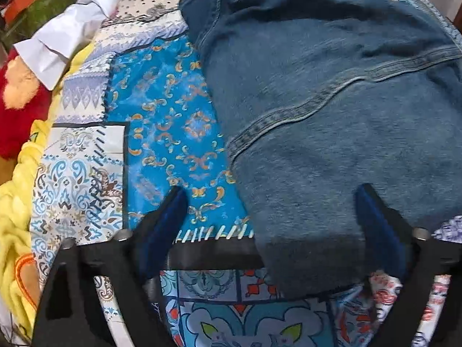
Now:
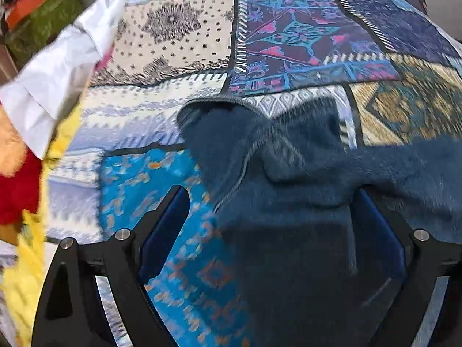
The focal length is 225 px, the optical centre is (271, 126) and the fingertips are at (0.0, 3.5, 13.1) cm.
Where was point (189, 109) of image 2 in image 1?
out of view
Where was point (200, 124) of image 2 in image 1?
[194, 2]
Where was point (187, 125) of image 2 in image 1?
[185, 4]
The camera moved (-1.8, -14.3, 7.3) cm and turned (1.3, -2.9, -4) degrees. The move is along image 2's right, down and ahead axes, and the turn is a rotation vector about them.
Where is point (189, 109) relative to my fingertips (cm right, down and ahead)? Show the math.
Same point in image 1: out of view, so can't triangulate
Depth ≈ 16.4 cm
Right of the camera ≈ -6.2 cm
Down from the camera ≈ -1.3 cm
Offset = (right, down, depth) − fingertips = (-6.2, -1.3, 16.4) − (0.0, 3.5, 13.1) = (-6.2, -4.8, 3.3) cm
Between the fingers? no
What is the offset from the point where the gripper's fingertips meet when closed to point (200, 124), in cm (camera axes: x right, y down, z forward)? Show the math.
Same point in image 1: (194, 2)
Lens distortion: too large to triangulate
Depth ≈ 16.1 cm
Right of the camera ≈ -5.3 cm
Down from the camera ≈ -0.2 cm
Offset = (right, down, depth) − fingertips = (-5.3, -0.2, 16.1) − (0.0, 3.5, 13.1) = (-5.3, -3.7, 3.0) cm
Between the fingers? no
